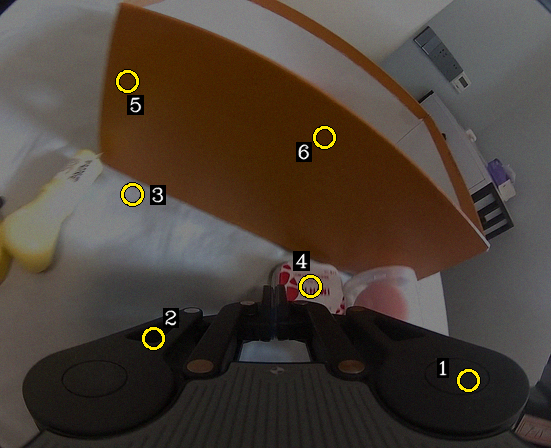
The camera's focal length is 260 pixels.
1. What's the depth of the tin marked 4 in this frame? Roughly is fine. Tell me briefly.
About 18 centimetres from the camera.
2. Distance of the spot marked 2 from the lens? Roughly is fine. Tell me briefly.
The spot marked 2 sits about 8 centimetres away.
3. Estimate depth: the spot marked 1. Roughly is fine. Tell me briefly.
The camera is 4 centimetres from the spot marked 1.
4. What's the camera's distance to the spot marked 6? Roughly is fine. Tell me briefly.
Its depth is about 12 centimetres.
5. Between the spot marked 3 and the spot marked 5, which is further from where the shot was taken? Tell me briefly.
It would be the spot marked 3.
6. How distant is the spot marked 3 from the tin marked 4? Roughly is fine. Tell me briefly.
Close to 14 centimetres.
